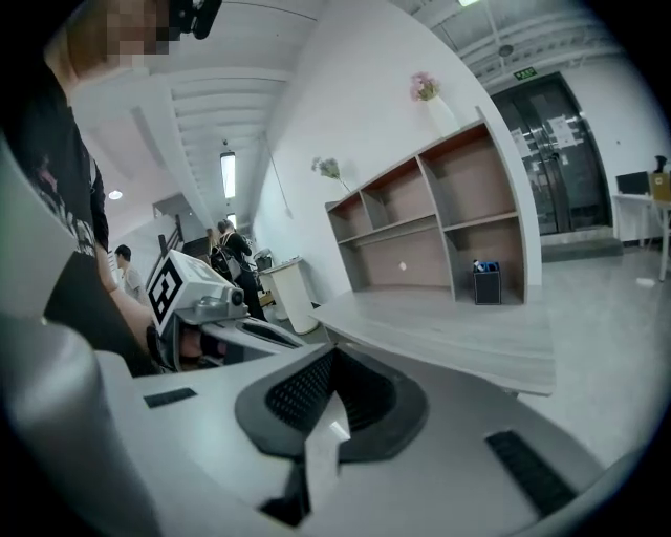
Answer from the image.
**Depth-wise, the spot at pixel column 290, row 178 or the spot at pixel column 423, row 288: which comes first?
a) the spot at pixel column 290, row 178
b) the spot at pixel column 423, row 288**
b

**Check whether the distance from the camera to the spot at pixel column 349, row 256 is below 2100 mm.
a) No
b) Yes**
b

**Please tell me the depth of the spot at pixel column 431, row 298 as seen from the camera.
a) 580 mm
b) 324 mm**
a

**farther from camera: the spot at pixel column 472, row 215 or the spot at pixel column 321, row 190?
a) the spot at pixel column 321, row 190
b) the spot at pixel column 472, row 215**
a

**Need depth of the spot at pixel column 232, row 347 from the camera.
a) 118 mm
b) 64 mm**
a

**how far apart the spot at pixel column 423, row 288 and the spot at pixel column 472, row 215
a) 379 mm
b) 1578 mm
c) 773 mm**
a

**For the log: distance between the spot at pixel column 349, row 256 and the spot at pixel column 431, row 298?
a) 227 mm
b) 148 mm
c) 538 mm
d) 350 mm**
c

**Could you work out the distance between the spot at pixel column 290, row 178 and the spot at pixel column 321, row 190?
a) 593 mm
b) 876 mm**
a

